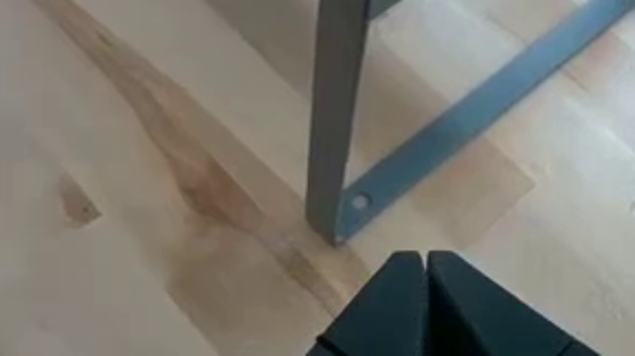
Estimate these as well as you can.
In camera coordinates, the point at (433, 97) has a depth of 29.2 cm.
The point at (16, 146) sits 27.2 cm from the camera.
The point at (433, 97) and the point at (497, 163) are 3.8 cm apart.
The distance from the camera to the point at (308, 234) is 26.0 cm.
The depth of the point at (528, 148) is 28.2 cm.
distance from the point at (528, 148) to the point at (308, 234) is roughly 9.6 cm
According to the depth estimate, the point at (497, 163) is 27.8 cm from the camera.
